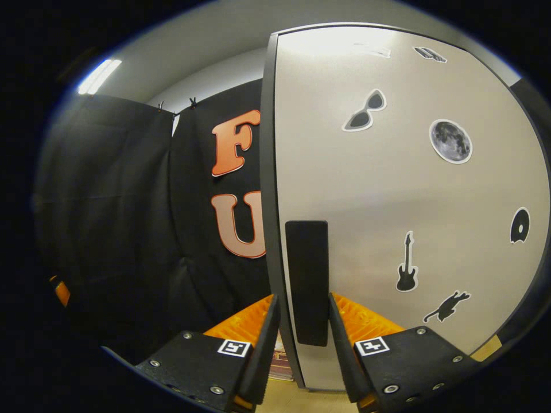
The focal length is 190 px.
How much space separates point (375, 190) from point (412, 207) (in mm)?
36

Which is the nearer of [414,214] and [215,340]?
[215,340]

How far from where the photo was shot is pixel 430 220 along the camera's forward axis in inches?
4.34

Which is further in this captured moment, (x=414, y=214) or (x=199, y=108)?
(x=199, y=108)

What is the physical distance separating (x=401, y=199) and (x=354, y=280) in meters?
0.092

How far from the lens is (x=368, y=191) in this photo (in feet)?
0.449

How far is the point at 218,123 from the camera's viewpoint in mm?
620

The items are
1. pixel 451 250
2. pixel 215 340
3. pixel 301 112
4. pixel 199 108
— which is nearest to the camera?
pixel 215 340

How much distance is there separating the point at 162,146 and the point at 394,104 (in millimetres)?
866

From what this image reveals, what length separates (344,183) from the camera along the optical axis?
0.482 feet

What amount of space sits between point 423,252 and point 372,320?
80 millimetres

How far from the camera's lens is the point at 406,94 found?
109 millimetres

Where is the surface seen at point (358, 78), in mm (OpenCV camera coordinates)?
(77, -151, 130)

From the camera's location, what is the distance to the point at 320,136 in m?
0.154

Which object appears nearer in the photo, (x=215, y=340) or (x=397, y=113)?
(x=215, y=340)

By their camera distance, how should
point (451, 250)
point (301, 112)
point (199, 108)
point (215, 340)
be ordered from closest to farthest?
point (215, 340) → point (451, 250) → point (301, 112) → point (199, 108)

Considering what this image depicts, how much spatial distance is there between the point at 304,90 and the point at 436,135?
141mm

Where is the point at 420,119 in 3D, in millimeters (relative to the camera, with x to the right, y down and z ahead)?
(123, -91, 106)

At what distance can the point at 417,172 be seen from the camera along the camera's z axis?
0.376 feet

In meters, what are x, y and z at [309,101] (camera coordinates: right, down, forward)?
(0.030, -0.122, 0.156)

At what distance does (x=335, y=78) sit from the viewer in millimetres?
141

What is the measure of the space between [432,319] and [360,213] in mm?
160

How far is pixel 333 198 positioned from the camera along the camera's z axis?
15.2 centimetres
